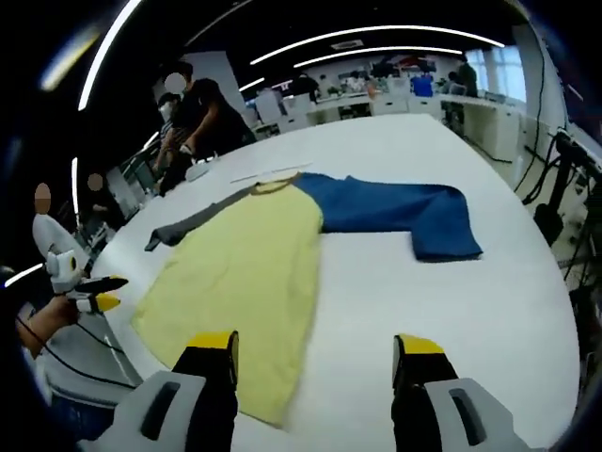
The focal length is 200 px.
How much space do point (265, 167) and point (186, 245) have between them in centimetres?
33.5

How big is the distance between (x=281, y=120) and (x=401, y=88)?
1.502 metres

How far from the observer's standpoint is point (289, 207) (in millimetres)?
348

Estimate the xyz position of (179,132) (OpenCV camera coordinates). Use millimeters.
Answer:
(-1016, -832, 1130)

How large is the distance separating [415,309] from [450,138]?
52.9 centimetres

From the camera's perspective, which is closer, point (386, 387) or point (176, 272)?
point (386, 387)

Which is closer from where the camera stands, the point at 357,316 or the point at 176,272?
the point at 357,316

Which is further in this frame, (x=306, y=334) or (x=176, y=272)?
(x=176, y=272)

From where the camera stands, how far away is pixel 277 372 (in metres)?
0.153

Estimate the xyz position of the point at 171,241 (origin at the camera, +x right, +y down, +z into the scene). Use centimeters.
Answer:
(-35.8, 0.4, 42.5)

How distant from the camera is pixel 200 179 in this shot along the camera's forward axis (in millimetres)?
838

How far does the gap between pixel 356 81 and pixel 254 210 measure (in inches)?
202.18

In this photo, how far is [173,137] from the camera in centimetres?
113.0

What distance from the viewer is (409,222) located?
9.47 inches

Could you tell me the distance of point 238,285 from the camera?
0.817 ft

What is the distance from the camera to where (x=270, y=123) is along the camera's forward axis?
2242 millimetres

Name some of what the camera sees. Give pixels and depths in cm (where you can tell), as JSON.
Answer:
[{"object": "thin pale strip", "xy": [268, 173], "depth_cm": 51.9}, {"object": "round white table", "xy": [489, 312]}]

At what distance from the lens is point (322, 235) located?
27.4 cm
